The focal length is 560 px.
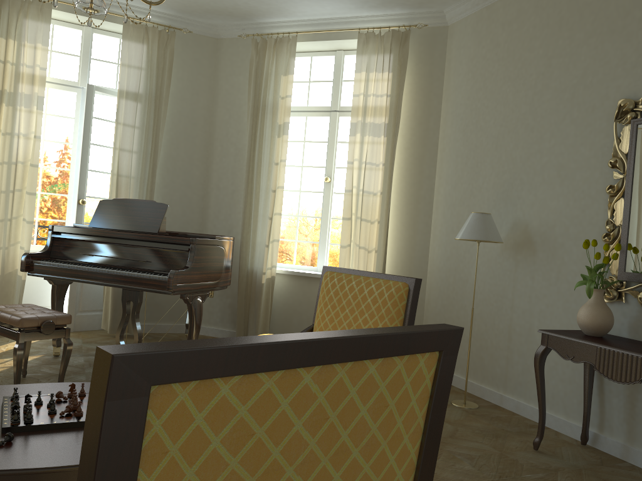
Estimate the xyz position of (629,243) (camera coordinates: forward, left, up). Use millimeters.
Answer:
(3560, -1973, -22)

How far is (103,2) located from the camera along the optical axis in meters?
2.41

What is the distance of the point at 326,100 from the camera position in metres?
6.39

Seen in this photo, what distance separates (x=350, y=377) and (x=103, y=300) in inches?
224

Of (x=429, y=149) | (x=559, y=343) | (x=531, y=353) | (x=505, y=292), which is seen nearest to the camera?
(x=559, y=343)

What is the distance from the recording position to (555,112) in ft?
14.0

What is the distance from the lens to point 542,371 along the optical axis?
353 centimetres

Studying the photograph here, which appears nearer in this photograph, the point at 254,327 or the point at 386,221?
the point at 386,221

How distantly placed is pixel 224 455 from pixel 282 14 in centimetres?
590

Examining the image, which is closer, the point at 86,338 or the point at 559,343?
the point at 559,343

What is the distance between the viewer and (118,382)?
60 centimetres

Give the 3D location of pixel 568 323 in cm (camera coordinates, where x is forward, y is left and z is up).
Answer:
(400, -178, -60)

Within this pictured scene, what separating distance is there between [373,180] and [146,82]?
108 inches

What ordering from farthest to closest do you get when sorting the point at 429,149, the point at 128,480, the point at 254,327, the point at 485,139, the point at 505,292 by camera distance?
the point at 254,327
the point at 429,149
the point at 485,139
the point at 505,292
the point at 128,480

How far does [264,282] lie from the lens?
5936mm

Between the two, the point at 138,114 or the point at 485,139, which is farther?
the point at 138,114

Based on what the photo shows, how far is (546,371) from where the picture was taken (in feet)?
13.6

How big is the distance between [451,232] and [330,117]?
2.03 m

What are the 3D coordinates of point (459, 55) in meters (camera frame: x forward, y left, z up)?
(5.41, -1.35, 1.80)

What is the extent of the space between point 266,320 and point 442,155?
8.32ft

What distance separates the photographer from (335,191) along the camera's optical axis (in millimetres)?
6318

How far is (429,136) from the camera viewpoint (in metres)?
5.65

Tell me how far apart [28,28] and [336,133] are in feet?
10.9
